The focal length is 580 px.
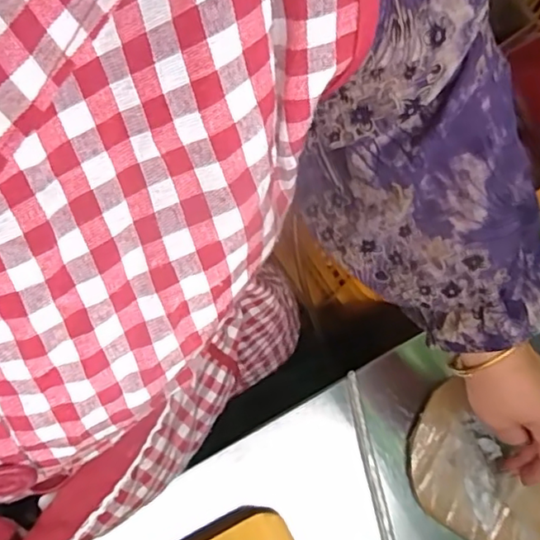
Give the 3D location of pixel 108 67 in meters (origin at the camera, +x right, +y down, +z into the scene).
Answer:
(-0.045, -0.056, 0.156)

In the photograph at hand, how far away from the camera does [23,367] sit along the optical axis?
6.99 inches

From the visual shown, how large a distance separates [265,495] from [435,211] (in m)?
0.29

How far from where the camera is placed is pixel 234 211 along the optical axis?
0.17 meters

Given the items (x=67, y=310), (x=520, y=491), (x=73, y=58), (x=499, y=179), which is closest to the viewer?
(x=73, y=58)

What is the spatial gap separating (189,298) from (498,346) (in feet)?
0.93

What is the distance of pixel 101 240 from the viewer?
0.565 feet

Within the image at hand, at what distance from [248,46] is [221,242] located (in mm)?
58

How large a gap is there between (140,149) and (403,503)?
1.439 feet

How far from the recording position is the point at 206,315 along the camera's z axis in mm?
197

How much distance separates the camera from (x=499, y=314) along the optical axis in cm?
40.0

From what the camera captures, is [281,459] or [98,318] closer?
[98,318]

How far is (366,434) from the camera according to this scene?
0.52m

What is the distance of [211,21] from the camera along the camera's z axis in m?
0.14

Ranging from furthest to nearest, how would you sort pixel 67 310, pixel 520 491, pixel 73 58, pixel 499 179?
pixel 520 491
pixel 499 179
pixel 67 310
pixel 73 58

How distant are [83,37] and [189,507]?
47.0 cm

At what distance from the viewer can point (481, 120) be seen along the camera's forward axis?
0.34 m

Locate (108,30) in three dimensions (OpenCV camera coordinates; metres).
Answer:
(-0.043, -0.064, 0.151)

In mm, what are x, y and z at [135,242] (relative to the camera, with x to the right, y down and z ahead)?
(-43, -9, 180)

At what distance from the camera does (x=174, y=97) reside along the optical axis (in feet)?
0.51

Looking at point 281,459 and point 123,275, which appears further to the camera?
point 281,459

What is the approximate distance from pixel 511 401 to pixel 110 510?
0.947ft

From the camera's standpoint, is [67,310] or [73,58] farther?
[67,310]
